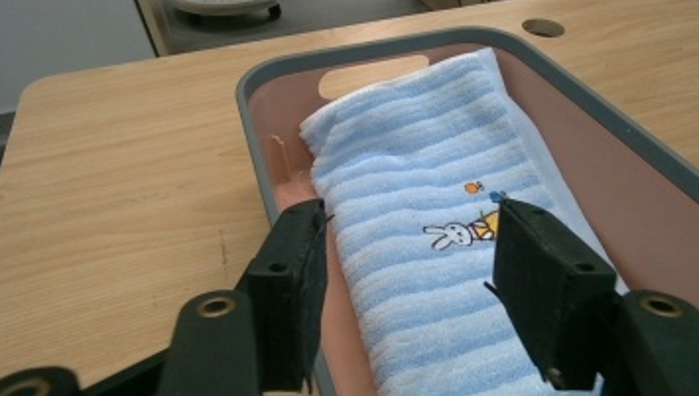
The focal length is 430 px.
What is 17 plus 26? 17 plus 26 is 43.
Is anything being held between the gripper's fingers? No, the fingers are apart and don't appear to be holding anything.
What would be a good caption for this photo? A robot gripper hovers above a striped blue towel with a bunny design in a pink bin on a wooden table.
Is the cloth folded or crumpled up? It is folded neatly.
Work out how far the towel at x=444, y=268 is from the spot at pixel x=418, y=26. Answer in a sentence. The spot at pixel x=418, y=26 lies at a distance from the towel at x=444, y=268 of about 0.359 m.
